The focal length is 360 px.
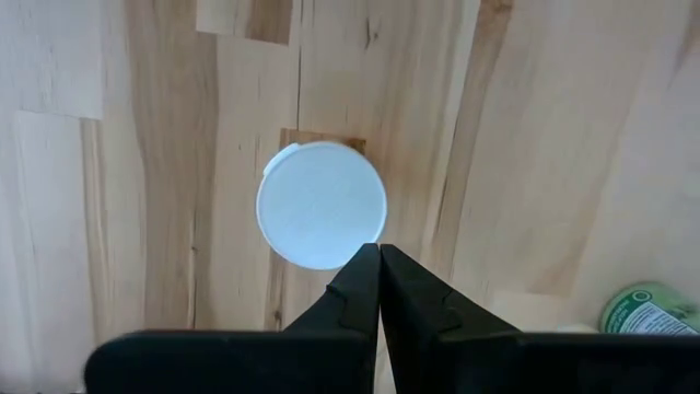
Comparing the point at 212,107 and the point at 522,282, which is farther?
the point at 522,282

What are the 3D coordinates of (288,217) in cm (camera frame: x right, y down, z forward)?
(-2.2, 0.6, 12.3)

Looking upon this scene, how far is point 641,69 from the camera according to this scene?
0.580 feet

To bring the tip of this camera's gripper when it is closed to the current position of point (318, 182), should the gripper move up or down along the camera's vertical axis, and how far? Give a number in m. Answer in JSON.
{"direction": "up", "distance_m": 0.025}

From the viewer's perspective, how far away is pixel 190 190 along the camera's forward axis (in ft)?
0.61

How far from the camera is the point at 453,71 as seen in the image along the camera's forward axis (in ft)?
0.57

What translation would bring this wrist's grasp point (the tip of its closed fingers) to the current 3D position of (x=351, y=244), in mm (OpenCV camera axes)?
(-10, -3, 16)

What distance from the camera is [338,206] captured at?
124mm

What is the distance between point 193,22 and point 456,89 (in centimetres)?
13.1

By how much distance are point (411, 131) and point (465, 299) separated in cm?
12.4

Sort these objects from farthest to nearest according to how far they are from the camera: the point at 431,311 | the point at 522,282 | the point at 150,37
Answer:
the point at 522,282
the point at 150,37
the point at 431,311

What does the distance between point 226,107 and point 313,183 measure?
0.274 feet

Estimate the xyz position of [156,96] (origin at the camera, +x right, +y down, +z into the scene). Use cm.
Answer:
(-9.7, -5.1, 17.4)

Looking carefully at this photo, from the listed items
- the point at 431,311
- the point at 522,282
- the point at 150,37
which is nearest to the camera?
the point at 431,311

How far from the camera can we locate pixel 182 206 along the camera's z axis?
188 millimetres

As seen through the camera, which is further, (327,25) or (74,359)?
(74,359)

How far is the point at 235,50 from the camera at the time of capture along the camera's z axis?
0.556 feet

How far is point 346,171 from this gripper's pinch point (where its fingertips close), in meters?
0.03

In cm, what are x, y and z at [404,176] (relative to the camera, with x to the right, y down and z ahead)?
(2.7, -1.2, 18.7)

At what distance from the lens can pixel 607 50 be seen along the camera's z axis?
0.17m

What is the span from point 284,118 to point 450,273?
0.410 ft

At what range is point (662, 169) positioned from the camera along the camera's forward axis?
19.1 centimetres

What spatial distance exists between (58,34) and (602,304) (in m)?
0.33

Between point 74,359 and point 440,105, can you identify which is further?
point 74,359

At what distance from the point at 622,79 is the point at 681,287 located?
134mm

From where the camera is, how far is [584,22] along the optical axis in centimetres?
17.0

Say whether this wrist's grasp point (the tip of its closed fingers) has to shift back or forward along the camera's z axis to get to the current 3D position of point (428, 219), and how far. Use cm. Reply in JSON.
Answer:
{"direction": "forward", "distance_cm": 8.5}
